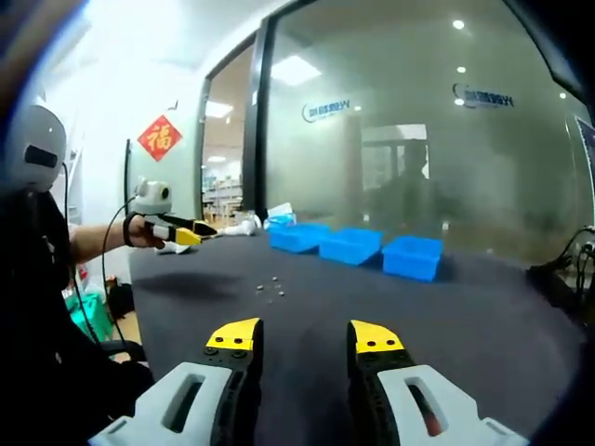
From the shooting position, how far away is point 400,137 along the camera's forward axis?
0.563m

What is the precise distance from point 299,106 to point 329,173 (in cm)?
38.0

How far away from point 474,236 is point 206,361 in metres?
0.690

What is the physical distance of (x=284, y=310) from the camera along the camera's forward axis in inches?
10.28

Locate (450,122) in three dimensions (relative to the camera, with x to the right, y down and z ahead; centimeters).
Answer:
(46.1, -34.4, 43.4)

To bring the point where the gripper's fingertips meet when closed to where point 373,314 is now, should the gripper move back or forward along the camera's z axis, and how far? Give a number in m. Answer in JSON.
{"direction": "forward", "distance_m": 0.115}

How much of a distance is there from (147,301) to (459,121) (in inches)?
35.66

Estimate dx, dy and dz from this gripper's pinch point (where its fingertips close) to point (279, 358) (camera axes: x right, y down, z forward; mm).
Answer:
(-39, 76, 42)

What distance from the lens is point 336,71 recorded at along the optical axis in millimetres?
646

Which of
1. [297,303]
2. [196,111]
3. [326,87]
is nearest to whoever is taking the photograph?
[297,303]

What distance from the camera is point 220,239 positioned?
0.697 meters

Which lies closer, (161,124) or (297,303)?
(297,303)

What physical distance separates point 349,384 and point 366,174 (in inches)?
26.01

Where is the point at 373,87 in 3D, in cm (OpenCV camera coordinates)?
(25.3, -53.7, 57.2)

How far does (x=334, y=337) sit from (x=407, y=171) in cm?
57.5

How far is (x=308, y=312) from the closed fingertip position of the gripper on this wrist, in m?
0.143

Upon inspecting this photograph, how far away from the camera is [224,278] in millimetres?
362

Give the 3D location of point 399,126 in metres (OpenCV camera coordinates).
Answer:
(0.318, -0.352, 0.555)

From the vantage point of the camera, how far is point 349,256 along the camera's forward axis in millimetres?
438

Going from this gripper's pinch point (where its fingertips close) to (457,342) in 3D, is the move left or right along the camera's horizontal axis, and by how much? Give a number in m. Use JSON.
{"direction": "right", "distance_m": 0.167}

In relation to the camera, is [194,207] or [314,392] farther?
[194,207]

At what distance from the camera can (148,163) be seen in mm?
1242

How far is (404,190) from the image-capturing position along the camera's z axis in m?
0.592

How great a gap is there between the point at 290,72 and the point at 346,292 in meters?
1.061

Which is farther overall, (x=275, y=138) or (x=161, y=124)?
(x=161, y=124)

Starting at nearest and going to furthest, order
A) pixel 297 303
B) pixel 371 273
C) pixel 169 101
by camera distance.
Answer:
pixel 297 303 < pixel 371 273 < pixel 169 101

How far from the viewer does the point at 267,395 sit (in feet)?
0.395
